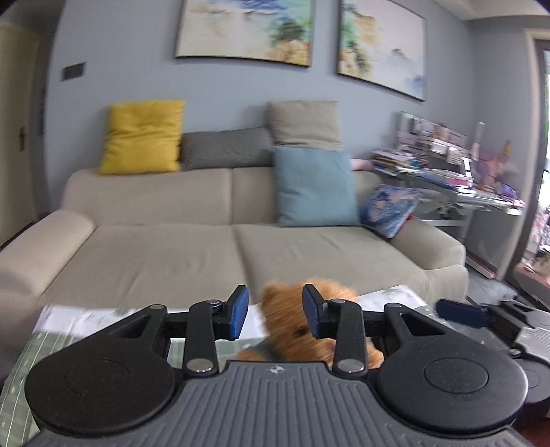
Prompt: Who is nearer to the camera, the spot at <107, 340> or the teddy bear at <292, 323>? Answer in a sentence.
Response: Comparing how far the spot at <107, 340> and the teddy bear at <292, 323> are from the camera, the nearer is the spot at <107, 340>.

Prompt: depth of the spot at <323, 121>
Tell me briefly.
Response: The camera depth at the spot at <323, 121> is 53.1 inches.

Prompt: quick q: the spot at <352, 192> under 40 inches from the cam?
Response: No.

Prompt: i need the depth for the spot at <342, 36>
Answer in a sentence.
Response: The camera is separated from the spot at <342, 36> by 48.6 inches.

Prompt: the depth at the spot at <388, 294>? Tell me briefly.
Response: The spot at <388, 294> sits 29.7 inches from the camera.

Prompt: which one is more distant the spot at <358, 106> or the spot at <95, 203>
Answer in a sentence.
Response: Of the spot at <358, 106> and the spot at <95, 203>, the one farther from the camera is the spot at <358, 106>.

